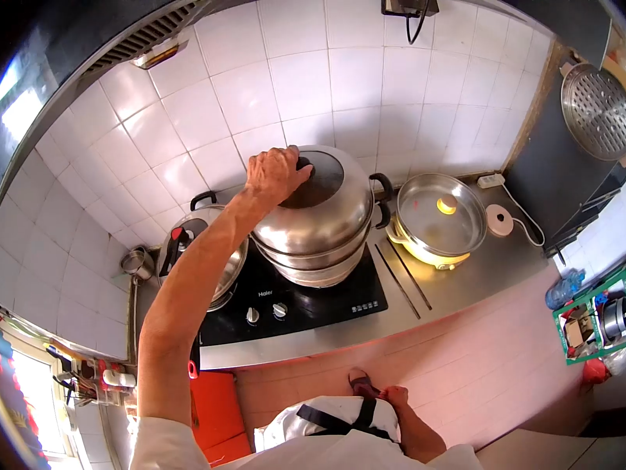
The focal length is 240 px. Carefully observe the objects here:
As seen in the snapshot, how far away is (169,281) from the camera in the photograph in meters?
0.266

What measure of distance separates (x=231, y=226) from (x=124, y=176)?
0.631 metres

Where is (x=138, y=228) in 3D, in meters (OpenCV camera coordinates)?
(-0.721, -0.034, 0.797)

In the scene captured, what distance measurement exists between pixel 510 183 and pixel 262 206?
4.123ft

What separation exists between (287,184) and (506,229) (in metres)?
0.965

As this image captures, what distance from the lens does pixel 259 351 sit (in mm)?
795

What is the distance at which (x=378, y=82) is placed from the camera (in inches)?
22.15

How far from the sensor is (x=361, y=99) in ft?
1.991

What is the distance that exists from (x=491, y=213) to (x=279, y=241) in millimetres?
922

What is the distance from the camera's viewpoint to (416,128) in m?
0.720

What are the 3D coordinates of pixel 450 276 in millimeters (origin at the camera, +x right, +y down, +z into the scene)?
(511, 154, 787)

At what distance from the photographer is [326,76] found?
541 millimetres

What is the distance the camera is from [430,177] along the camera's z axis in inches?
30.25

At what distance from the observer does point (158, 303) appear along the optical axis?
253mm

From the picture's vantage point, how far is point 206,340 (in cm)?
64.0

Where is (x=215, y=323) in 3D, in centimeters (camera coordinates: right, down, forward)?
(-30.0, 26.3, 65.0)
